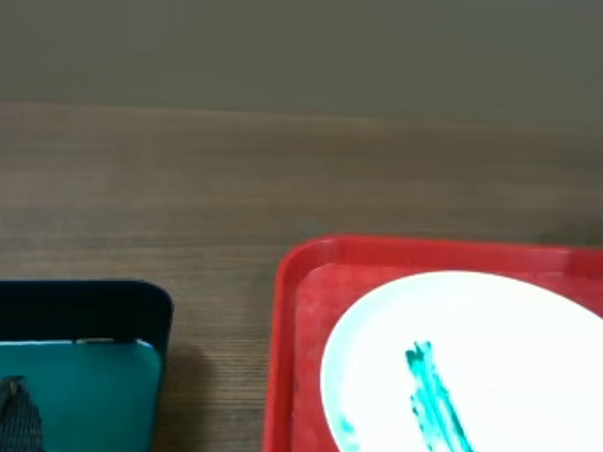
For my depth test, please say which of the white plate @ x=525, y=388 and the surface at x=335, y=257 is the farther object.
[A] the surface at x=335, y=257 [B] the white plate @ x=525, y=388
A

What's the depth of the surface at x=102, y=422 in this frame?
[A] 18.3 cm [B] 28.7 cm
B

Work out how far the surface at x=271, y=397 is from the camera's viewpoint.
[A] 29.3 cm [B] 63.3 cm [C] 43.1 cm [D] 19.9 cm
A

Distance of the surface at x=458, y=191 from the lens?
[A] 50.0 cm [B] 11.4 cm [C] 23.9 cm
A

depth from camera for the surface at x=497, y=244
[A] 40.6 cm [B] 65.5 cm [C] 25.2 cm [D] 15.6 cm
A

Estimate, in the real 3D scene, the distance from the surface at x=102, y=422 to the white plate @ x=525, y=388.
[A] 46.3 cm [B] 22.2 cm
B

